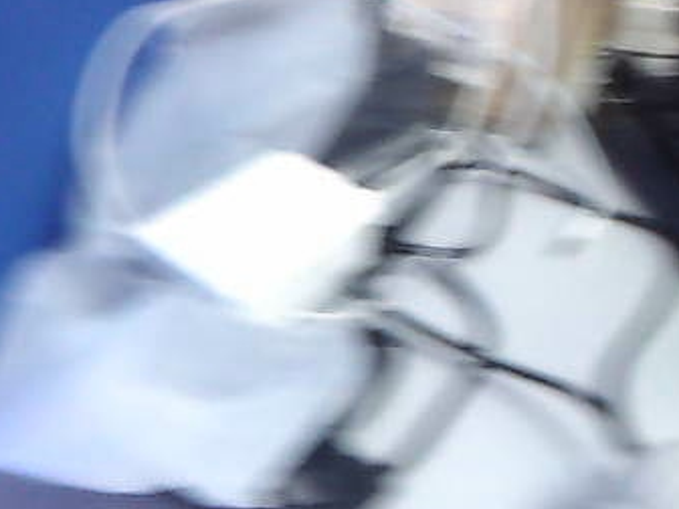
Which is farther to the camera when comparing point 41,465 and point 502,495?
point 502,495

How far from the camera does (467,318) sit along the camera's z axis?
0.328 meters

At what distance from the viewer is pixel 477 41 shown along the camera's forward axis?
0.417 m

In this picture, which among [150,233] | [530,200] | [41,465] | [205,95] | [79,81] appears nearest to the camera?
[41,465]

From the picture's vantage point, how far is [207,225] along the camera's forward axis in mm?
293

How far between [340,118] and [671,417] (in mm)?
168

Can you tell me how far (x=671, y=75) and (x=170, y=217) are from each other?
0.826 feet

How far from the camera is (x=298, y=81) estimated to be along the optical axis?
36.1 cm

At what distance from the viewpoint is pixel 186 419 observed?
8.19 inches

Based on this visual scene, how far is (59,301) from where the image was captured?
291mm

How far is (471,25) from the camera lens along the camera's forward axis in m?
0.418

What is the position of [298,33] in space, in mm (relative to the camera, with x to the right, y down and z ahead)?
(-17, -93, 387)

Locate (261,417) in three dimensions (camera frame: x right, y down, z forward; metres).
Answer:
(-0.018, 0.039, 0.225)

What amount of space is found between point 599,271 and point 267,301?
0.142 metres

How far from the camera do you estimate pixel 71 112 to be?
12.98 inches

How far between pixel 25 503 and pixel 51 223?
0.313ft

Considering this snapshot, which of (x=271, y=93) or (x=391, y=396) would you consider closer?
(x=391, y=396)

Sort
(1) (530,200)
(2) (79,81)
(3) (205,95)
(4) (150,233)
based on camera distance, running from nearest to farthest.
(4) (150,233), (2) (79,81), (3) (205,95), (1) (530,200)

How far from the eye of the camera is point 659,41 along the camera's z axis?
1.640 feet

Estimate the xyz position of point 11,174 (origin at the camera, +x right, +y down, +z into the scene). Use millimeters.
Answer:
(-96, -24, 289)

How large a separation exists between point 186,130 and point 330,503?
6.27 inches

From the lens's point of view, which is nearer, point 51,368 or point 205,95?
point 51,368

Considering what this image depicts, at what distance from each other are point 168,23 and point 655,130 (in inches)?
8.54
